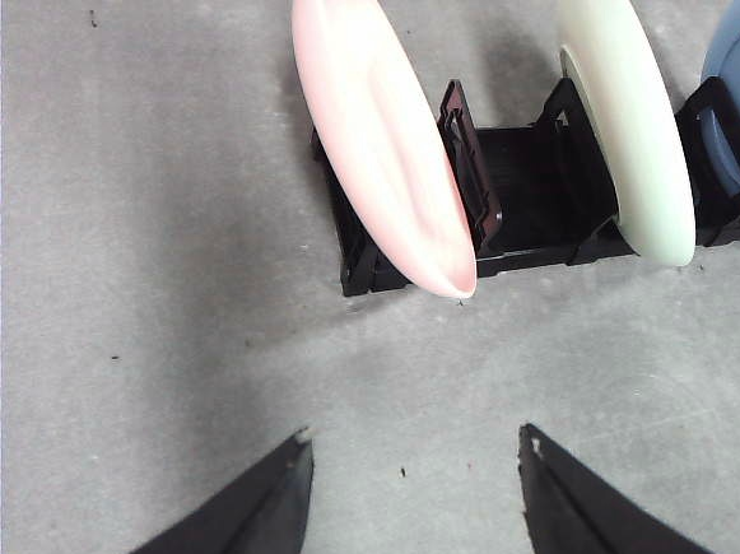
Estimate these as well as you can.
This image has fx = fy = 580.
wrist view, fingers at the pink plate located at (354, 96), up or down?
(1) up
(2) down
Answer:
1
Given the gripper's current pointing direction, how far ahead of the fingertips is the pink plate?
(1) 10 centimeters
(2) 16 centimeters
Answer:
2
how much further does the gripper need to advance to be level with the black rack located at (536, 185)
(1) 34 centimeters
(2) 18 centimeters
(3) 9 centimeters
Answer:
1
If I want the fingers aimed exactly at the black rack located at (536, 185), how do I shift them without going forward?
(1) left by 9 centimeters, up by 0 centimeters
(2) right by 9 centimeters, up by 0 centimeters
Answer:
2
Is the pink plate positioned to the left or right of the gripper in this frame?
(1) left
(2) right
Answer:
1
